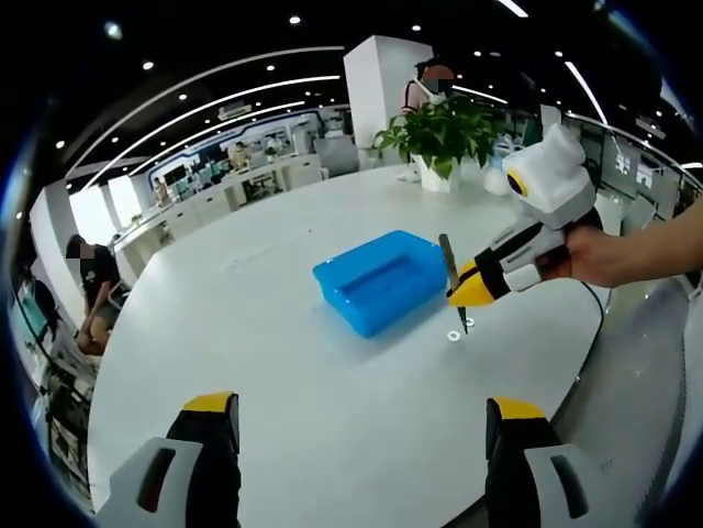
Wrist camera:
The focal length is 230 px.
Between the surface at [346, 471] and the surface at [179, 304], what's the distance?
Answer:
48.2cm
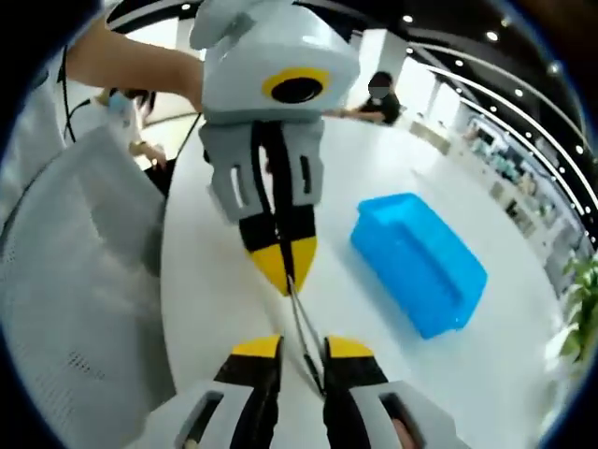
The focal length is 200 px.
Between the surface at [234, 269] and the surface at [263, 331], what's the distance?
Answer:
6.9cm
